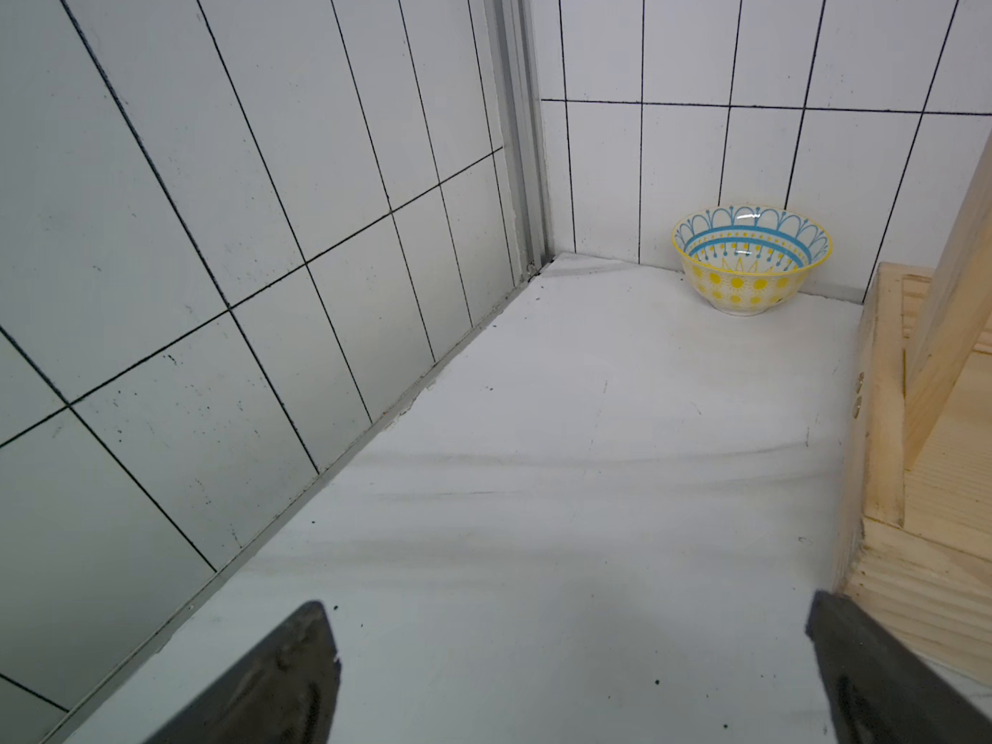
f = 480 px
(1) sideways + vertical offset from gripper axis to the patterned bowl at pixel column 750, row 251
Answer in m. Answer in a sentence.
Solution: The alignment correction needed for the patterned bowl at pixel column 750, row 251 in the gripper's frame is 0.162 m right and 0.031 m down.
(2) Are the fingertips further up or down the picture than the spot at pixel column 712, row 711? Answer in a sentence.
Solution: The fingertips are further up in the picture.
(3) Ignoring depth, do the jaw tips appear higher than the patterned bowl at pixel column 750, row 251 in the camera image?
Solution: No.
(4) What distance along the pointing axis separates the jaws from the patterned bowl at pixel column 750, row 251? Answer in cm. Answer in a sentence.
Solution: The fingertips would draw level with the patterned bowl at pixel column 750, row 251 after a forward move of 33.9 cm.
